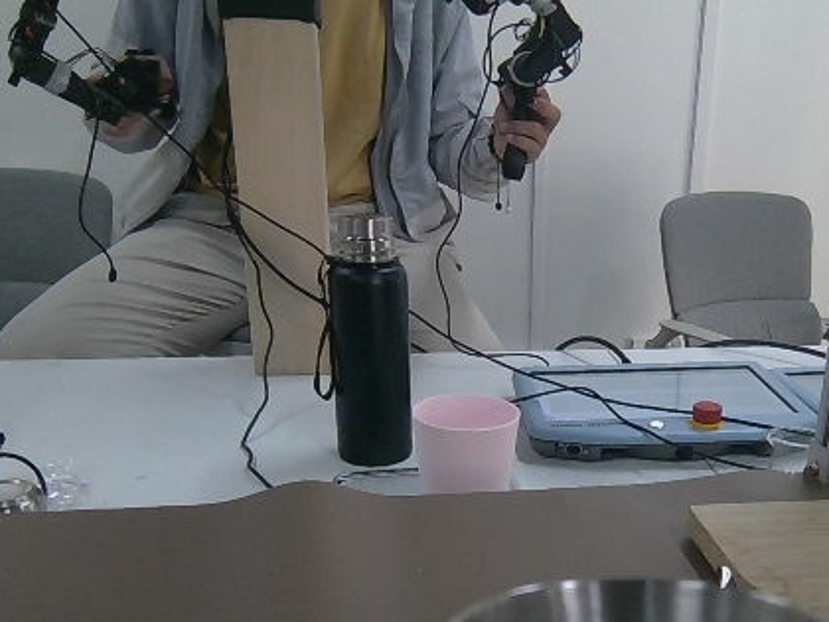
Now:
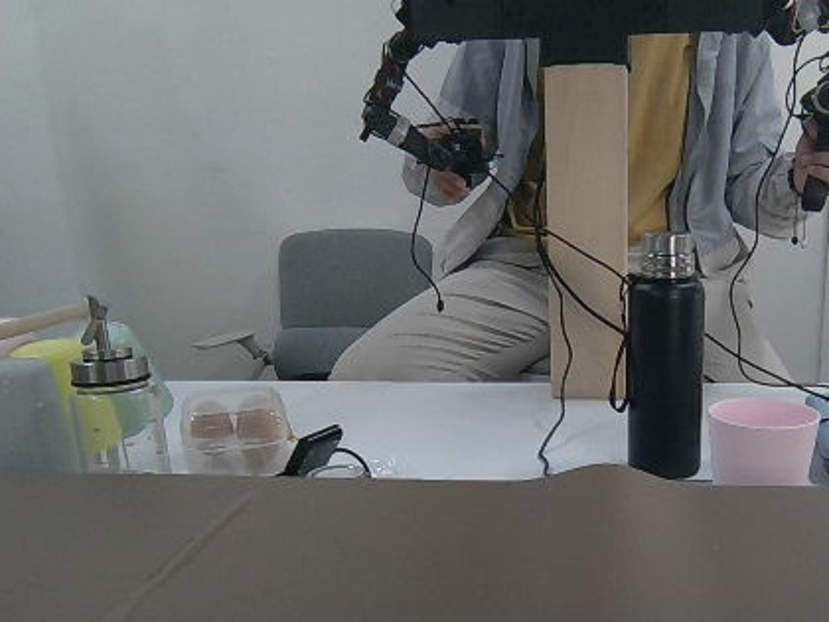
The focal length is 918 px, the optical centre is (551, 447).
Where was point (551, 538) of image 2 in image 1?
[247, 573]
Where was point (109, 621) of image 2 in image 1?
out of view
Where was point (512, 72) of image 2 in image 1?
[189, 12]
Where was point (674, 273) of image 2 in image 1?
[374, 257]
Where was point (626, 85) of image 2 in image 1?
[317, 44]
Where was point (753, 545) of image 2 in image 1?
[455, 565]
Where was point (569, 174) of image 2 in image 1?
[259, 138]
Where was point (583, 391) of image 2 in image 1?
[288, 367]
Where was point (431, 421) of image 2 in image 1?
[116, 408]
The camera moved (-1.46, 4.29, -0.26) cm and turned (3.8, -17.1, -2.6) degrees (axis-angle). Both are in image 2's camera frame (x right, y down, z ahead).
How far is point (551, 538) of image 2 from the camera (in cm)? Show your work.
Match in image 1: (247, 573)
Lens distortion: small
Corrected for the turn = (247, 573) rotated by (-3.8, 17.1, 2.6) degrees = (523, 621)
Disparity in y = 621 - 538 = 83 px
Pixels from centre = 621 - 447 = 174 px
Depth = (focal length × move down - pixels from centre × move ahead) / disparity = (918 × 4.29 - 174 × (-0.26)) / 83 = (3938.22 - (-45.24)) / 83 = 3983.46 / 83 = 48.0 cm
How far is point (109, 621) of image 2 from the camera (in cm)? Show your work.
Match in image 1: out of view, so can't triangulate
Depth by eye ≈ 40.7 cm
